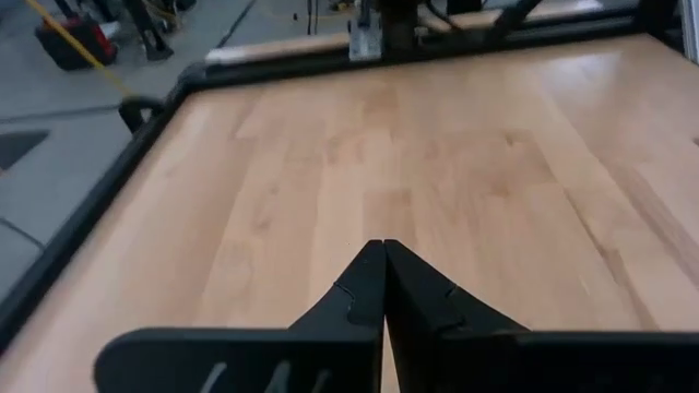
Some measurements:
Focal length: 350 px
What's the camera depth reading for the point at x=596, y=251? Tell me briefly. Around 27.9 centimeters.
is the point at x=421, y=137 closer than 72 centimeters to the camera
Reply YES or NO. YES
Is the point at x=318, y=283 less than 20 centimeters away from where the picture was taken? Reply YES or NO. NO
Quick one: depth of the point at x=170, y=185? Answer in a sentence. That's 43.2 centimeters.
